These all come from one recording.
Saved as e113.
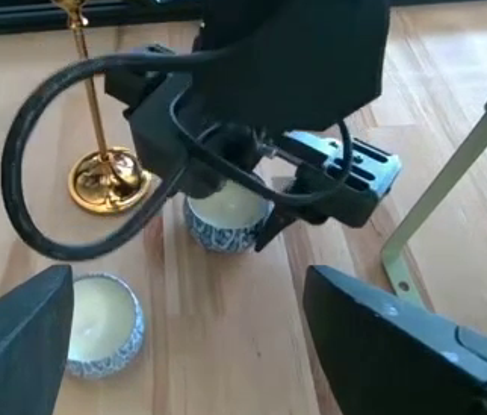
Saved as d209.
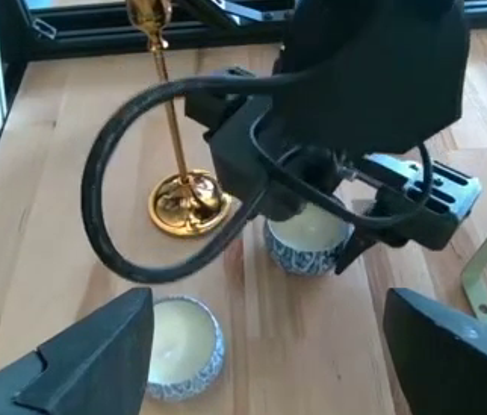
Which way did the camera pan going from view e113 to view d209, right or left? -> Left
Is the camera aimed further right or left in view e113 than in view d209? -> Right
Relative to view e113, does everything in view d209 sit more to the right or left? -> Right
